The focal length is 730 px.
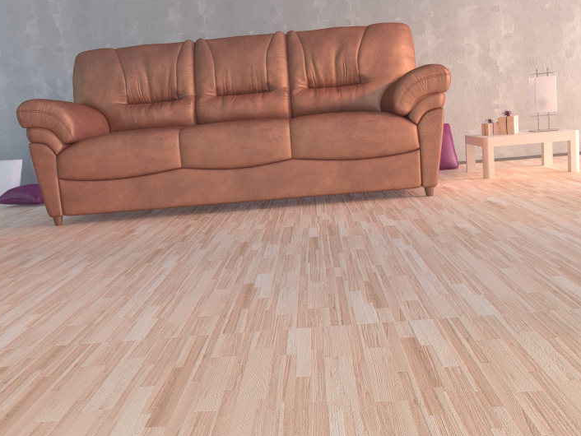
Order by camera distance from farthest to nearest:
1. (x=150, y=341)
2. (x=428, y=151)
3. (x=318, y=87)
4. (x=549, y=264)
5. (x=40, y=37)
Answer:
(x=40, y=37) > (x=318, y=87) > (x=428, y=151) > (x=549, y=264) > (x=150, y=341)

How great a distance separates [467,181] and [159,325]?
2.86 m

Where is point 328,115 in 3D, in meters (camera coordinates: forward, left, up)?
(3.68, -0.19, 0.51)

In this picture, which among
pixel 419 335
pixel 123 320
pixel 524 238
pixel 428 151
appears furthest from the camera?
pixel 428 151

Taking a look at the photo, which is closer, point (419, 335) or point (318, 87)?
point (419, 335)

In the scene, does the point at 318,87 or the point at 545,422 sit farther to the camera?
the point at 318,87

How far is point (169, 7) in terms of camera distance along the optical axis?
5284 millimetres

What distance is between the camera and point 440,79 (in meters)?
3.59

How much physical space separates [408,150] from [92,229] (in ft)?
5.25

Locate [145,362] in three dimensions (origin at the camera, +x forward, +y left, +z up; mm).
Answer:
(1476, 296, -294)

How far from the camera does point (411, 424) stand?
42.9 inches

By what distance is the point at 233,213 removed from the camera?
12.1 feet

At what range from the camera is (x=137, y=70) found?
14.2ft

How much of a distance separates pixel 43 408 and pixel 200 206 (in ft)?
9.46

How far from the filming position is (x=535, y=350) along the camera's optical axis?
136cm

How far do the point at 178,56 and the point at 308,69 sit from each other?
2.56ft

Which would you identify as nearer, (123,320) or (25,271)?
(123,320)

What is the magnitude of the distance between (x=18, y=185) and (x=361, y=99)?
2601 millimetres

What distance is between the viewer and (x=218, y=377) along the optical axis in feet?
4.45

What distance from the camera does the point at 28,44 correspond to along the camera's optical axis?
535 cm

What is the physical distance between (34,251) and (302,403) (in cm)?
212

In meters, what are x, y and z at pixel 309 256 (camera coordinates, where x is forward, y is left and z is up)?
(2.43, -0.06, -0.13)

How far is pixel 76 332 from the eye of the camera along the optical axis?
1737mm
